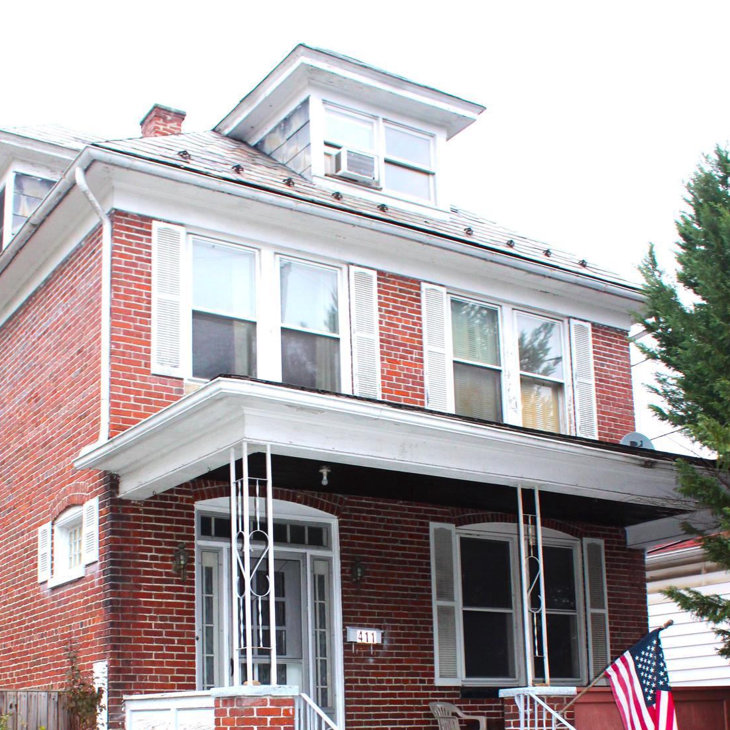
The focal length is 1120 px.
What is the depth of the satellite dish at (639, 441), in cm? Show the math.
Edges: (620, 441), (654, 447)
Real size ≈ 41.4 cm
Size in pixels = √((654 − 620)² + (447 − 441)²) = 35 px
Distance from the camera = focal length × real size ÷ size in pixels = 1120 × 41.4 ÷ 35 = 1324.8 cm
